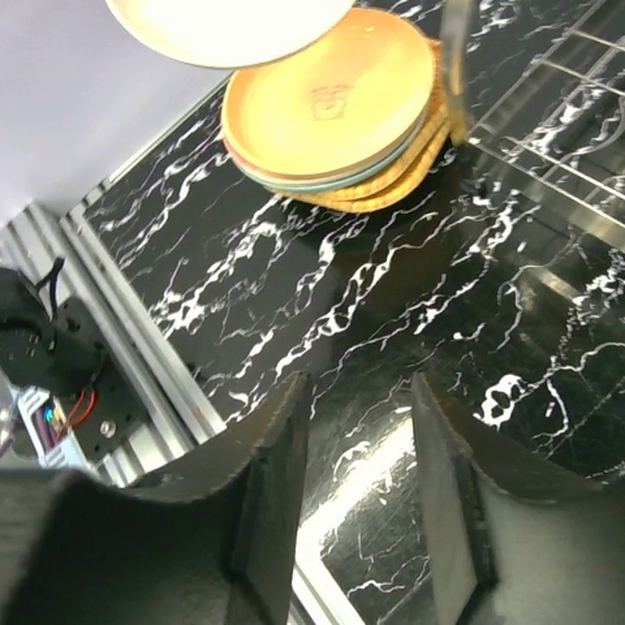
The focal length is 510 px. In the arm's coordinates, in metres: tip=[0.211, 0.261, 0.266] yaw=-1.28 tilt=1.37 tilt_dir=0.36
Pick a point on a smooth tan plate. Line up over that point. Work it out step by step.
Smooth tan plate: pixel (208, 33)
Going straight down, the gripper lands at: (477, 504)
Gap right in the image ~ -0.137 m
Gap up in the image ~ 0.310 m
Image right, in the arm's axes = (cos(yaw), sin(yaw)) = (cos(-1.28), sin(-1.28)) = (0.287, -0.958)
Image up, in the arm's axes = (-sin(yaw), cos(yaw)) = (0.958, 0.287)
Move = gap right * image right + gap up * image up = -0.137 * (0.287, -0.958) + 0.310 * (0.958, 0.287) = (0.258, 0.220) m
Target = tip + move = (0.211, 0.261) + (0.258, 0.220) = (0.469, 0.481) m
Distance to move = sqrt(0.258**2 + 0.220**2) = 0.339 m
Lined up already (within 0.02 m)? 0.339 >= 0.02, so no
